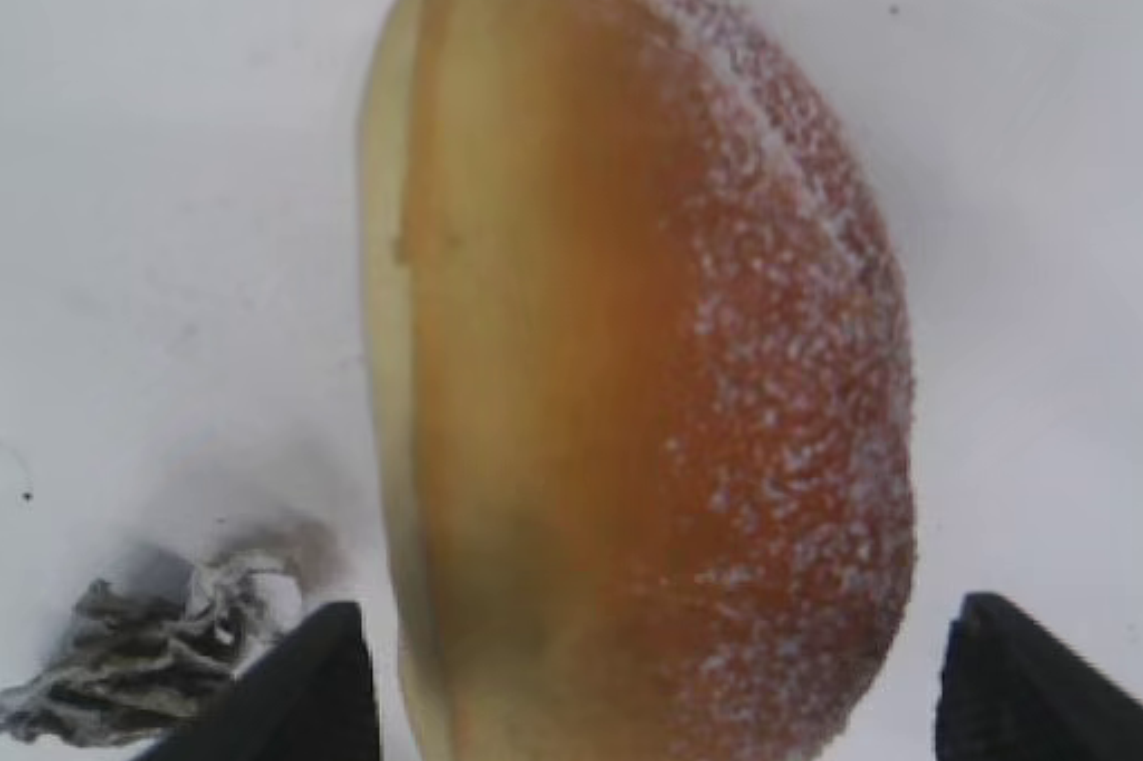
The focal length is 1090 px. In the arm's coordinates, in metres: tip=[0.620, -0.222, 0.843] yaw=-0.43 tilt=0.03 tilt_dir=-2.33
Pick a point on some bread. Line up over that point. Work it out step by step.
Bread: at (641, 362)
Spot straight below the gripper: (653, 631)
Error right in the image ≈ -0.002 m
Error up in the image ≈ 0.038 m
Image right, in the arm's axes = (cos(yaw), sin(yaw)) = (cos(-0.43), sin(-0.43)) = (0.909, -0.417)
Image up, in the arm's axes = (-sin(yaw), cos(yaw)) = (0.417, 0.909)
Move = error right × image right + error up × image up = -0.002 × (0.909, -0.417) + 0.038 × (0.417, 0.909) = (0.014, 0.035) m
Goal = tip + move = (0.620, -0.222) + (0.014, 0.035) = (0.634, -0.187) m
Distance to move = √(0.014² + 0.035²) = 0.038 m
Lined up already (within 0.02 m)? 0.038 ≥ 0.02, so no
